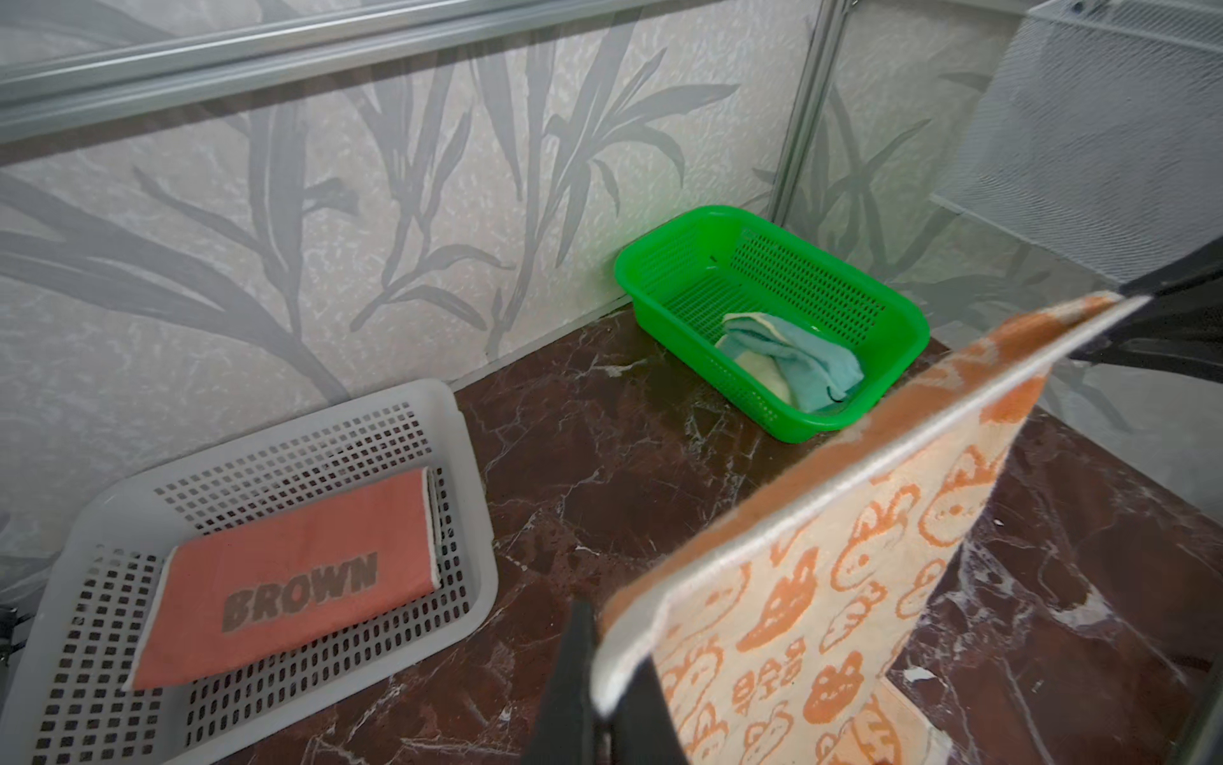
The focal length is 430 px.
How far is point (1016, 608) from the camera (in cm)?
43.5
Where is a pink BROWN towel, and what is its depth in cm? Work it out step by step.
Position in the image: (285, 576)
Edges: (258, 519), (298, 645)
Size in pixels = √((298 - 258)² + (645 - 519)²) = 132 px
Real size ≈ 14.3 cm
Depth = focal length × real size / size in pixels = 430 × 14.3 / 132 = 46.6 cm
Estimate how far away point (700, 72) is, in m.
0.580
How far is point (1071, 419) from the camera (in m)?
0.605
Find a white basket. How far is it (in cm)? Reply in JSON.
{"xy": [456, 428], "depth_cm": 45.4}
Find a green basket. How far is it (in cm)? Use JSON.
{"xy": [913, 331], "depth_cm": 53.8}
